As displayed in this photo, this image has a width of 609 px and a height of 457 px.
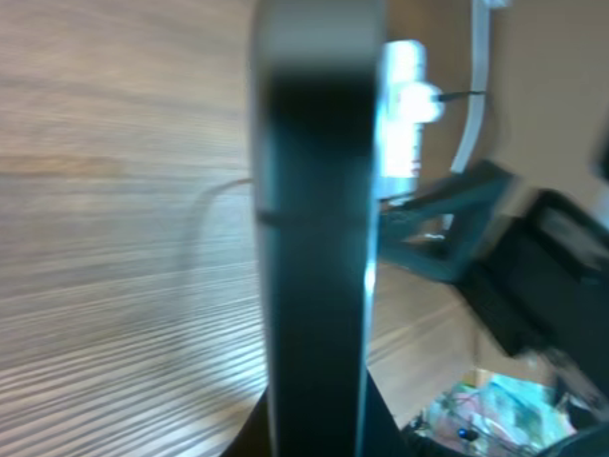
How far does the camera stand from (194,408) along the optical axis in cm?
39.1

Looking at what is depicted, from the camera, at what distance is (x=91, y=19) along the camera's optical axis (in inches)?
11.75

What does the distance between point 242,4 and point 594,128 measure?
661 mm

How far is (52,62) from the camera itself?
0.934 feet

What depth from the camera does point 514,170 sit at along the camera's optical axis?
81.5cm

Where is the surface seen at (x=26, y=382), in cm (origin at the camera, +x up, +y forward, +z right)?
(-10.2, 29.2, -18.3)

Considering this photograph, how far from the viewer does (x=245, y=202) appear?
410mm

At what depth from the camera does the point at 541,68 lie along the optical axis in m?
0.788

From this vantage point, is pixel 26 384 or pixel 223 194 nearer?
pixel 26 384

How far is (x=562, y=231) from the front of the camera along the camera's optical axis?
18.0 centimetres

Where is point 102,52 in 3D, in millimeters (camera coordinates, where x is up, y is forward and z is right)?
(122, 305, -140)

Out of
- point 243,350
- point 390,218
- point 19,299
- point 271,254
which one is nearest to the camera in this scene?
point 271,254

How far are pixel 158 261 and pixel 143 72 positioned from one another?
0.474 feet

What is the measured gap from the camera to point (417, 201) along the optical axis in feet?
0.572

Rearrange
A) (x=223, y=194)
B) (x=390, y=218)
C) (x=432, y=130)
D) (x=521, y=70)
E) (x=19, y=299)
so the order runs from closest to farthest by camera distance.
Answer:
1. (x=390, y=218)
2. (x=19, y=299)
3. (x=223, y=194)
4. (x=432, y=130)
5. (x=521, y=70)

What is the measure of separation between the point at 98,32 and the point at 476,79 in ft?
2.154

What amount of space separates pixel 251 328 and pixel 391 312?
0.886 feet

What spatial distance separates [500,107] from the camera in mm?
835

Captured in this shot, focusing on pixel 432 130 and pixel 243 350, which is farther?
pixel 432 130

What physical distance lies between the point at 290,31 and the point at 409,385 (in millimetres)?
725

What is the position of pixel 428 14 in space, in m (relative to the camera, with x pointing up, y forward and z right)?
(0.312, 0.619, 0.180)

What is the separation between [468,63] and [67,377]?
0.729 metres

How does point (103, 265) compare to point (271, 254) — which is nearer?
point (271, 254)
